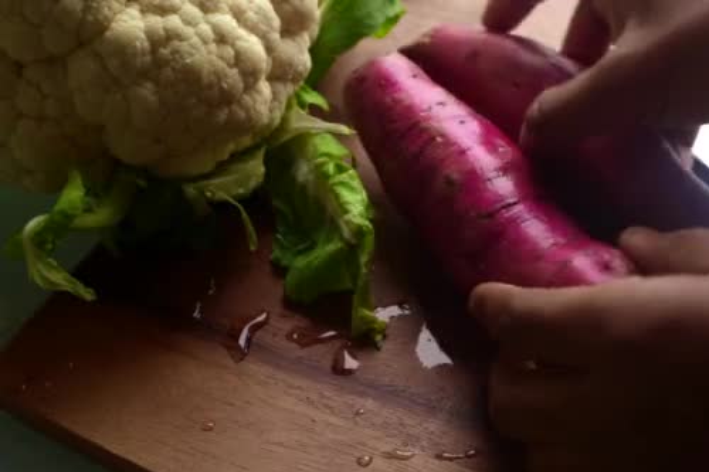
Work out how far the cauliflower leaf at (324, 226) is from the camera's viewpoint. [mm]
About 614 mm from the camera.
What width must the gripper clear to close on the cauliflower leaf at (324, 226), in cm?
Somewhere near 4.4 cm.
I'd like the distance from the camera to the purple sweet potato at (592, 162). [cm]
Around 59.6 cm.
